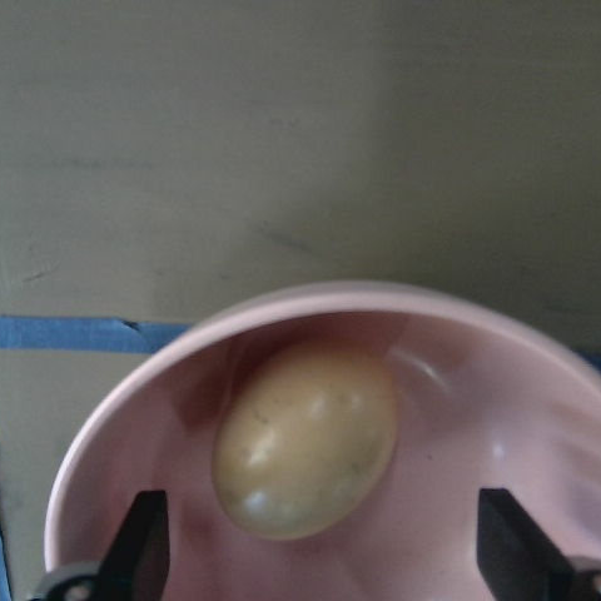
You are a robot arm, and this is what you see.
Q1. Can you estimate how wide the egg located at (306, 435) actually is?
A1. 42 mm

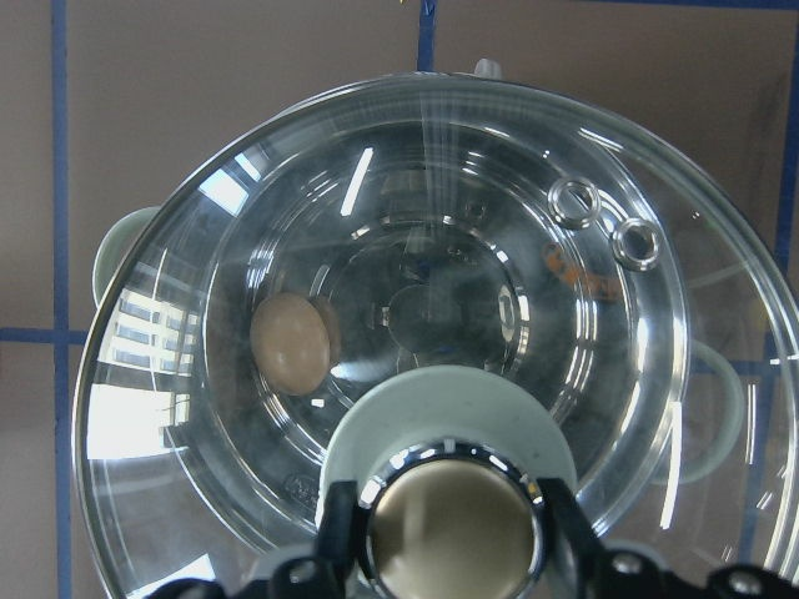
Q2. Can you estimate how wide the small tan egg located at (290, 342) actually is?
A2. 40 mm

